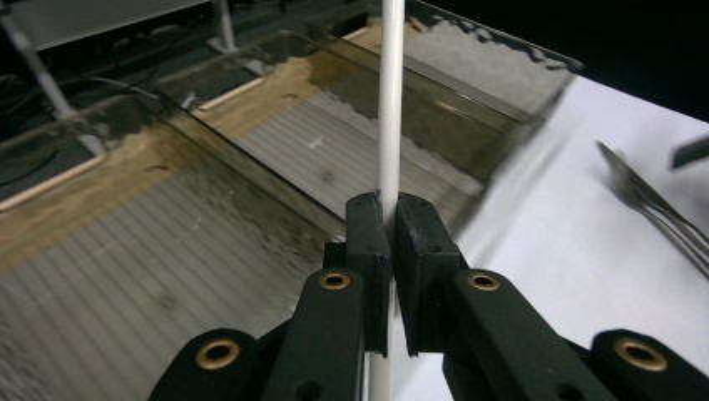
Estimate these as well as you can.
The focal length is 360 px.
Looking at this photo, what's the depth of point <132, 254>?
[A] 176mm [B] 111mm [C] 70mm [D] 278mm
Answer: D
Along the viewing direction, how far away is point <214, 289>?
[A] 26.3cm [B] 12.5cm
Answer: A
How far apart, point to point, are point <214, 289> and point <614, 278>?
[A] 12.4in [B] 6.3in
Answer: A
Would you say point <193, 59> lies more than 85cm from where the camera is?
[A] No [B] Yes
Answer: B
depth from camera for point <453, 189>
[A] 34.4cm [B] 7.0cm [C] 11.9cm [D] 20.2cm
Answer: A
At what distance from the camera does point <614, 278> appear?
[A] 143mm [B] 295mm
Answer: B
